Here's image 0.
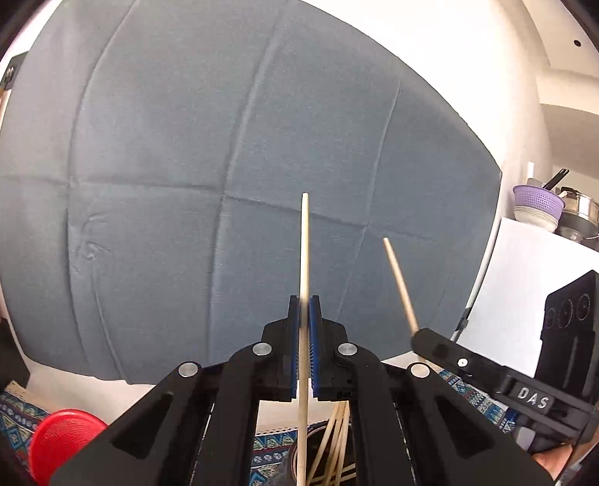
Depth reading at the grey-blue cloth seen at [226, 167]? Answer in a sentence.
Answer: The estimated depth of the grey-blue cloth seen at [226, 167] from the camera is 240 millimeters.
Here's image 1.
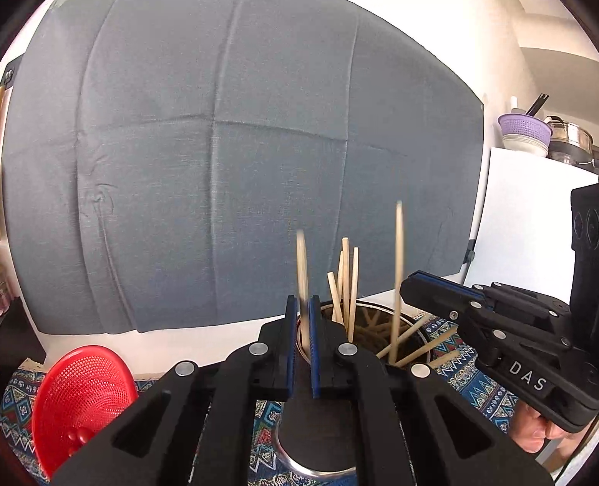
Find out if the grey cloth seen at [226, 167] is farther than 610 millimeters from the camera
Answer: No.
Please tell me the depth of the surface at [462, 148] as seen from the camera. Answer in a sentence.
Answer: Looking through the camera, the surface at [462, 148] is about 509 millimeters away.
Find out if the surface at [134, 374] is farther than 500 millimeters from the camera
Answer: No.
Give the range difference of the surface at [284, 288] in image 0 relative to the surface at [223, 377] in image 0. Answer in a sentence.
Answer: How much farther the surface at [284, 288] in image 0 is than the surface at [223, 377] in image 0 from the camera: 251 millimeters.
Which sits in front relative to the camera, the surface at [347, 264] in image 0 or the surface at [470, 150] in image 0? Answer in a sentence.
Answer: From the camera's viewpoint, the closer of the surface at [347, 264] in image 0 and the surface at [470, 150] in image 0 is the surface at [347, 264] in image 0.
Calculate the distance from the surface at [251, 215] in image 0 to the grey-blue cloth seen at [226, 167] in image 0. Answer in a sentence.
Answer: distance from the surface at [251, 215] in image 0 to the grey-blue cloth seen at [226, 167] in image 0 is roughly 62 millimeters
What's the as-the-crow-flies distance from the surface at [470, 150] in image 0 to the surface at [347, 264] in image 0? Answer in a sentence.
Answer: As the crow flies, the surface at [470, 150] in image 0 to the surface at [347, 264] in image 0 is 429 millimeters.
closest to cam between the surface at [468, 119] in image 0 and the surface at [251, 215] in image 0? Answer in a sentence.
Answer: Of the two, the surface at [468, 119] in image 0 and the surface at [251, 215] in image 0, the one nearest the camera is the surface at [251, 215] in image 0.
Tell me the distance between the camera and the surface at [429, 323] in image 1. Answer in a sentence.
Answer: The camera is separated from the surface at [429, 323] in image 1 by 422 millimeters.
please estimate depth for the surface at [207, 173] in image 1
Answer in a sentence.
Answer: The z-distance from the camera to the surface at [207, 173] in image 1 is 277 millimeters.
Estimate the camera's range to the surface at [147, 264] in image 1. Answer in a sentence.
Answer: Relative to the camera, the surface at [147, 264] in image 1 sits at a depth of 278 millimeters.
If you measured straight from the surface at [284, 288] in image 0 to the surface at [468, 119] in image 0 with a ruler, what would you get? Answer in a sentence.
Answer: The distance from the surface at [284, 288] in image 0 to the surface at [468, 119] in image 0 is 562 millimeters.
